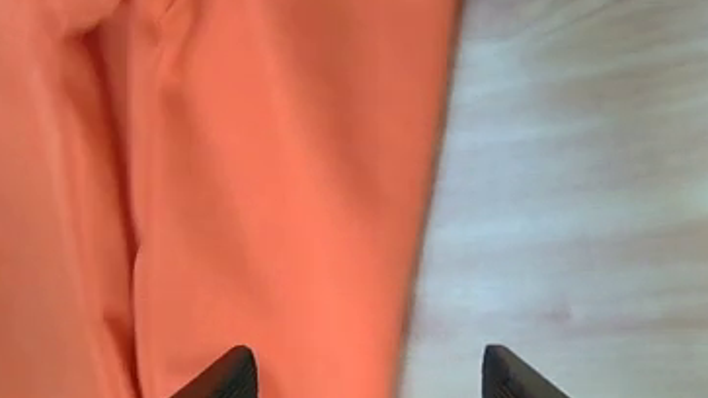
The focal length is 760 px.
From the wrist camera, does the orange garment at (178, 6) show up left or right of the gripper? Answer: Left, no doubt.
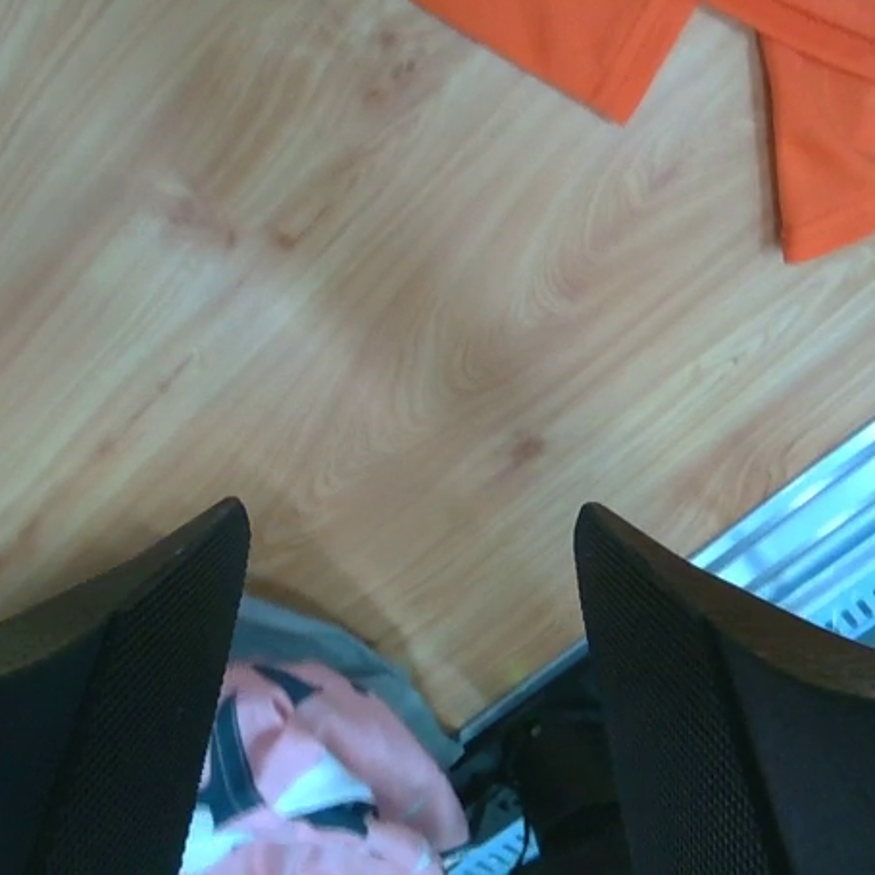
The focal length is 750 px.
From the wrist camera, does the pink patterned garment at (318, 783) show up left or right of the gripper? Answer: Left, no doubt.
